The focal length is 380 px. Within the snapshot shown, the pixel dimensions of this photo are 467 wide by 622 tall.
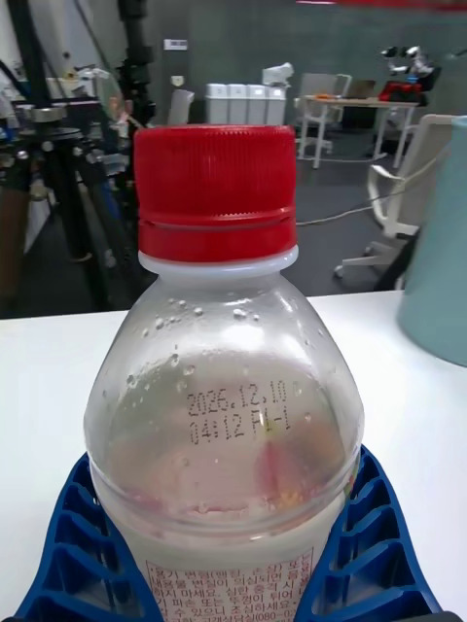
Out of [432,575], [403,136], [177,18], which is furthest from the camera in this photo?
[177,18]

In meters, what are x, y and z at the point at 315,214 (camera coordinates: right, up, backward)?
(0.738, 0.863, -3.336)

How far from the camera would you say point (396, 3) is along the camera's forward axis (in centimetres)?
581.4

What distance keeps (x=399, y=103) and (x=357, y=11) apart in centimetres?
268.9

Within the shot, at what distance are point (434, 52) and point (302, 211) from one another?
5.036 meters

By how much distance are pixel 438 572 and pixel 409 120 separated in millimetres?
5685

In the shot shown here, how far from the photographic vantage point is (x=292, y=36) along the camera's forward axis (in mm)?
5889

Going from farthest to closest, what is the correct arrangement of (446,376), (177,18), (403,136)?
(177,18) > (403,136) > (446,376)

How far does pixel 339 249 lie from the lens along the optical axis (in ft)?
8.855

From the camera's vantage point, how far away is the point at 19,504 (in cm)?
25.8

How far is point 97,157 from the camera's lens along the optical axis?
62.5 cm

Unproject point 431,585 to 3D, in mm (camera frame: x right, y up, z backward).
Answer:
(118, -161, -222)

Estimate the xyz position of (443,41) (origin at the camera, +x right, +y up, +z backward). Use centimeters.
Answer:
(339.4, 435.7, -605.8)

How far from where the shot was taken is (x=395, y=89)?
4.273 m

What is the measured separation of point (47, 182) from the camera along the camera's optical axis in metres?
0.648

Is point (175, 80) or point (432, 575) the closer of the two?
point (432, 575)

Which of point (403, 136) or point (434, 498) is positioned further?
point (403, 136)

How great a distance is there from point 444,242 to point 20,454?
16.30 inches

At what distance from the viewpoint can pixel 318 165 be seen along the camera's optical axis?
16.037 feet

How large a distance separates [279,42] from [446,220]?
6.964 metres

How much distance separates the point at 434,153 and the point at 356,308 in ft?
5.213

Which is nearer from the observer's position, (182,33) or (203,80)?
(182,33)

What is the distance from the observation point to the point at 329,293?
217.2 centimetres
